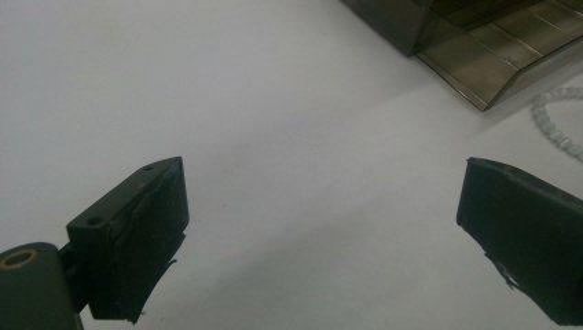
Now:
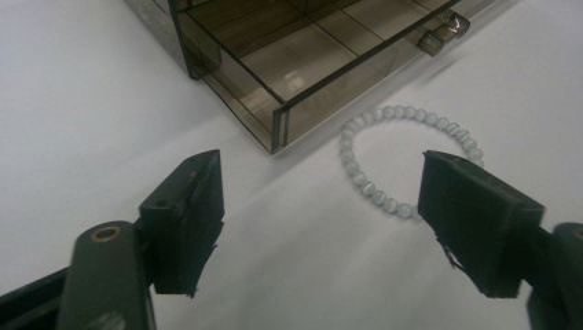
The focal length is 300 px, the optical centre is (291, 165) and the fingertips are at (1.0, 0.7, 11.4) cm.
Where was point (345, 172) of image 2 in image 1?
[540, 131]
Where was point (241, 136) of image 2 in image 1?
[452, 99]
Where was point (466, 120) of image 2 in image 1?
out of view
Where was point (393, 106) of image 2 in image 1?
[576, 87]
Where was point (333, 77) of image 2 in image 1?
[556, 52]
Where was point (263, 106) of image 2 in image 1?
[484, 73]
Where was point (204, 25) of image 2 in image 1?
[440, 11]
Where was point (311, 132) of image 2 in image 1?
[508, 100]
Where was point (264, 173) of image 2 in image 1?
[475, 126]
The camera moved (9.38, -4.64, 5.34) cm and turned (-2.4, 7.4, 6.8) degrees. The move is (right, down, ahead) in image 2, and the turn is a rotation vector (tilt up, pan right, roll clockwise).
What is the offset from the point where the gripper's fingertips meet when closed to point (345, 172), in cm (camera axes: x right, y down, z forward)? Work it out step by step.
Match in image 1: (540, 131)
Lens distortion: small
Without the rotation = (540, 131) rotated by (2.4, -7.4, -6.8) degrees = (476, 97)
Disparity in x = 476 - 345 = 131 px
Pixels from centre = 476 - 291 = 185 px
Depth = (focal length * move right - pixels from centre * move ahead) / disparity = (300 * 9.38 - 185 * 5.34) / 131 = (2814 - 987.9) / 131 = 1826.1 / 131 = 13.9 cm
Right of the camera = (x - centre x) * depth / focal length = (345 - 291) * 13.9 / 300 = 2.5 cm
Down from the camera = (y - centre y) * depth / focal length = (172 - 165) * 13.9 / 300 = 0.3 cm
Offset = (right, down, depth) - fingertips = (2.5, 0.3, 13.9) - (1.0, 0.7, 11.4) = (1.5, -0.4, 2.5) cm
Between the fingers? no
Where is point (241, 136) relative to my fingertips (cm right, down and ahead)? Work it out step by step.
Match in image 1: (452, 99)
Lens distortion: small
Without the rotation = (452, 99) rotated by (2.4, -7.4, -6.8) degrees = (398, 74)
Disparity in x = 398 - 241 = 157 px
Pixels from centre = 398 - 291 = 107 px
Depth = (focal length * move right - pixels from centre * move ahead) / disparity = (300 * 9.38 - 107 * 5.34) / 157 = (2814 - 571.38) / 157 = 2242.62 / 157 = 14.3 cm
Right of the camera = (x - centre x) * depth / focal length = (241 - 291) * 14.3 / 300 = -2.4 cm
Down from the camera = (y - centre y) * depth / focal length = (136 - 165) * 14.3 / 300 = -1.4 cm
Offset = (right, down, depth) - fingertips = (-2.4, -1.4, 14.3) - (1.0, 0.7, 11.4) = (-3.4, -2.1, 2.9) cm
Between the fingers? no
